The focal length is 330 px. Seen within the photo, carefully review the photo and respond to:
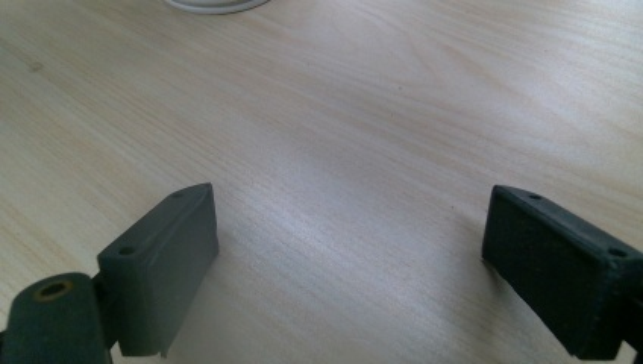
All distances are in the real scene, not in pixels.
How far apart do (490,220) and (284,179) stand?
0.212 ft

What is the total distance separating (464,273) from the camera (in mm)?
99

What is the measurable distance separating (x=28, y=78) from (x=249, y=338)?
0.143 m

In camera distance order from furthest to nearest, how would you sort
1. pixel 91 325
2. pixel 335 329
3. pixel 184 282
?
pixel 335 329, pixel 184 282, pixel 91 325

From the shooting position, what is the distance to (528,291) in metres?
0.077

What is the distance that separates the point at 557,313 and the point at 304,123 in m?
0.094

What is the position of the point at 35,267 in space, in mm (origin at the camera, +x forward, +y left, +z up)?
(100, 87, -26)

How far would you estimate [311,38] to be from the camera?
0.486 feet

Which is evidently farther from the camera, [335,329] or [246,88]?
[246,88]

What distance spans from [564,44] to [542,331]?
12.5cm

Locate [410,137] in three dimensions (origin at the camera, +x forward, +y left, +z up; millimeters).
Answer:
(122, -33, 17)

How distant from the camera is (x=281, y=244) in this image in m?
0.103

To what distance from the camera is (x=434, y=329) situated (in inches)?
3.59

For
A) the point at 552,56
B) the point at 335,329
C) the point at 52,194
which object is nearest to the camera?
the point at 335,329

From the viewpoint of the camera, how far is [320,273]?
0.099 metres

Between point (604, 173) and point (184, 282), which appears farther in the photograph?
point (604, 173)

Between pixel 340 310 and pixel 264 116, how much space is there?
0.248 feet

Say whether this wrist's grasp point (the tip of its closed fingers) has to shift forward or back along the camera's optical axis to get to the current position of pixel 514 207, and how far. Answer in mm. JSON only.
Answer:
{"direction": "back", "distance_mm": 34}

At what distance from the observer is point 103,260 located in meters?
0.057

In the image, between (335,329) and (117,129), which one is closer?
(335,329)

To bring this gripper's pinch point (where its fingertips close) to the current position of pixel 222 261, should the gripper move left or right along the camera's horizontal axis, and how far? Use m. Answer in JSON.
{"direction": "left", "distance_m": 0.039}

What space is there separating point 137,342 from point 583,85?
0.570 feet

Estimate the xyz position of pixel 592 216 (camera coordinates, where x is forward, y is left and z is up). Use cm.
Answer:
(10.7, -8.9, -1.1)

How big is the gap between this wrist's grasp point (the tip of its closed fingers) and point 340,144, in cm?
2.4

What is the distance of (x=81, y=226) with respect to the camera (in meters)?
0.106

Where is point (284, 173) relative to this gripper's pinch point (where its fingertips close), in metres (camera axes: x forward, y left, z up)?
(0.003, 0.022, 0.011)

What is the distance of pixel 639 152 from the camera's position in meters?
0.118
